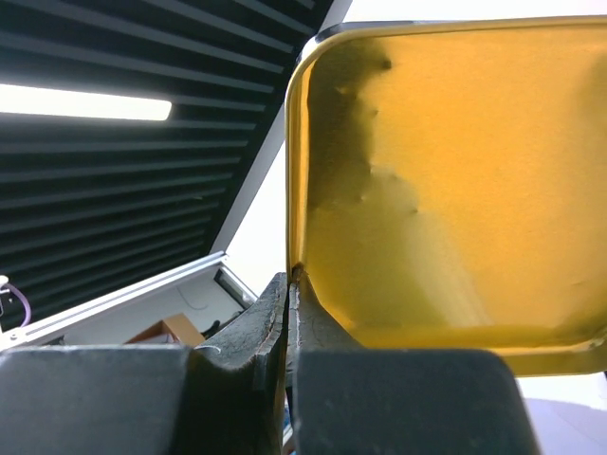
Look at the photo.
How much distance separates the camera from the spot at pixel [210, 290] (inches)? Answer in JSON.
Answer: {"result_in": 119}
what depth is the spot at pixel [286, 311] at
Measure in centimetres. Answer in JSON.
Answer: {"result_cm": 11}
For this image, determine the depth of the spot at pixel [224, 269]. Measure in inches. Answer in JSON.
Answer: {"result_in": 39}
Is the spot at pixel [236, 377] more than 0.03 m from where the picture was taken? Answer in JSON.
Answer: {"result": true}
